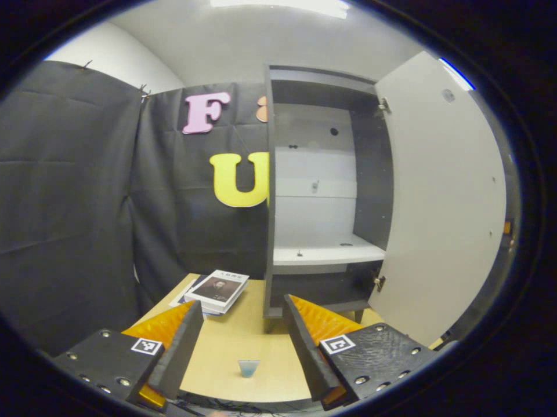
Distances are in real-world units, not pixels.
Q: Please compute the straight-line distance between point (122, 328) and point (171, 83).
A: About 348.5 cm.
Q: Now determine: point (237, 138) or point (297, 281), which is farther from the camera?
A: Point (237, 138).
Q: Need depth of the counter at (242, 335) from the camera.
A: About 50.6 cm.
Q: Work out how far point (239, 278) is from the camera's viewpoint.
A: About 75.2 cm.
